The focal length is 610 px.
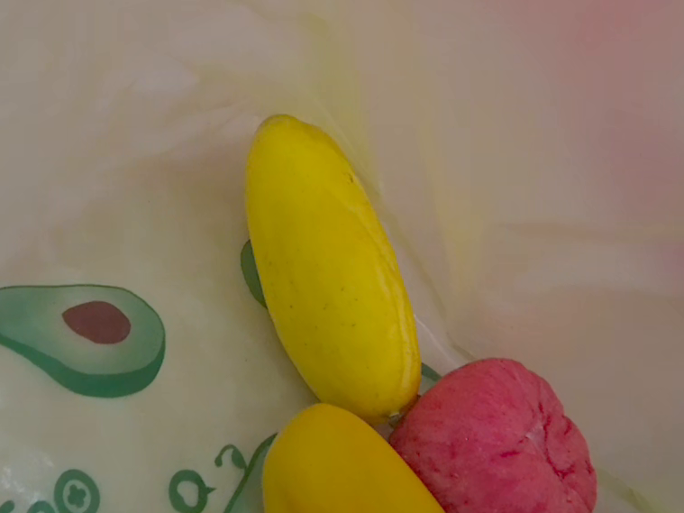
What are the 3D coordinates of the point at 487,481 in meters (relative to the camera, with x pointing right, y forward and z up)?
(0.045, 0.202, -0.068)

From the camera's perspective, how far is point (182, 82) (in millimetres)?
300

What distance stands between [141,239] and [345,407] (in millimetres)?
105

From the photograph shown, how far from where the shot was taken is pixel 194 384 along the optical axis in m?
0.226

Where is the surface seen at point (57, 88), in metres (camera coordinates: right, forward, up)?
(-0.130, 0.259, 0.071)

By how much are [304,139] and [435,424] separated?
0.369ft

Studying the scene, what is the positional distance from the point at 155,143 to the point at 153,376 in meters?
0.107

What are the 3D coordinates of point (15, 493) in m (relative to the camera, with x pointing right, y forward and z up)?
(-0.103, 0.176, -0.070)

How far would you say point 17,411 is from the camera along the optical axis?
0.188 meters

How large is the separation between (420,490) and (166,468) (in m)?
0.087

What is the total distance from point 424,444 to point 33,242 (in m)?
0.160

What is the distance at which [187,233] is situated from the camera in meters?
0.257

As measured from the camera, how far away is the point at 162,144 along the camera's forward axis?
274 mm

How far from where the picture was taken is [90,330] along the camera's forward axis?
21.4cm

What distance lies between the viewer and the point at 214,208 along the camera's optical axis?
0.893ft

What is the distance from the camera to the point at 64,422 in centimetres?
19.4

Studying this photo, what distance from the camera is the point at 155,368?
8.70 inches

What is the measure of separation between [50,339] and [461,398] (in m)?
0.147
